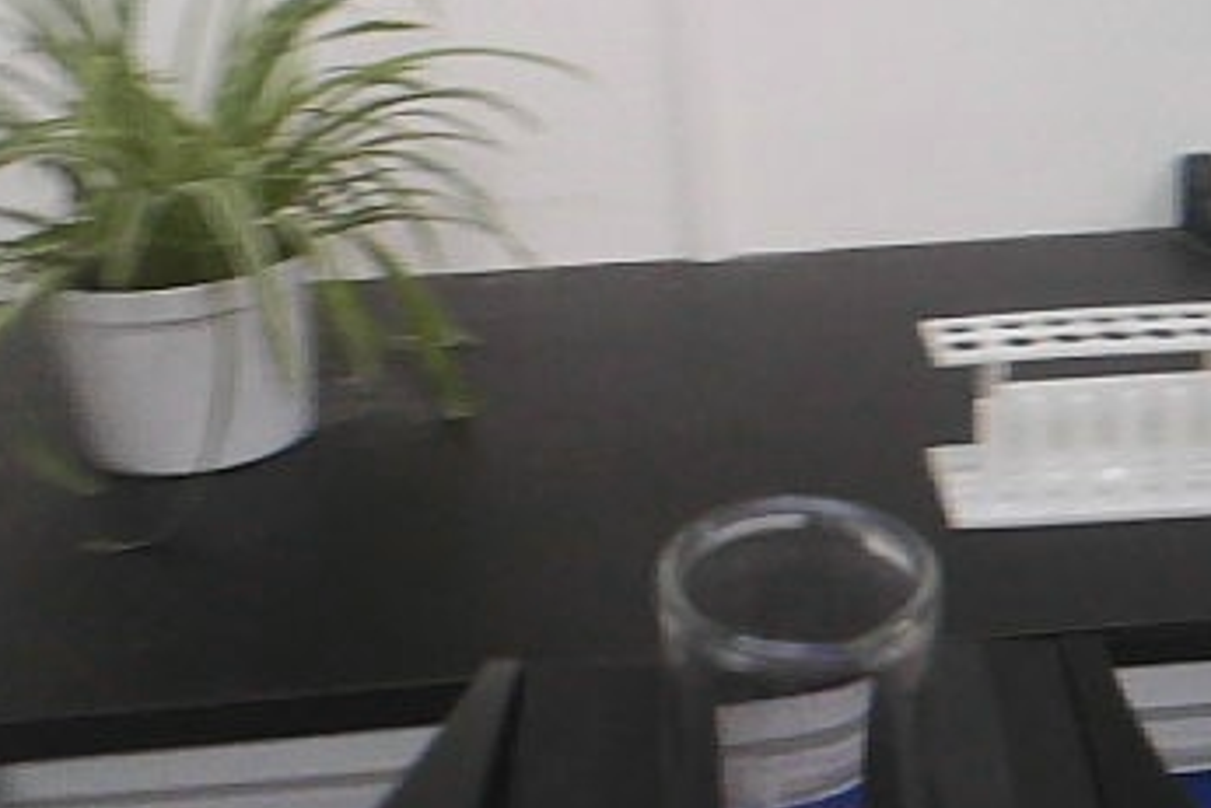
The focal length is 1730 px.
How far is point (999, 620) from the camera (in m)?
0.865
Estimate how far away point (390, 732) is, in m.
0.844
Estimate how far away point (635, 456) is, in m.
1.092
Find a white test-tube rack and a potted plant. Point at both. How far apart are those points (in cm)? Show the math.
White test-tube rack: pixel (1191, 438), depth ≈ 101.0 cm
Potted plant: pixel (218, 194), depth ≈ 97.0 cm
Difference across the image ≈ 57.1 cm
Depth difference = 101.0 - 97.0 = 4.0 cm
Distance = √(difference across the image² + depth difference²) = √(57.1² + 4.0²) = 57.2 cm
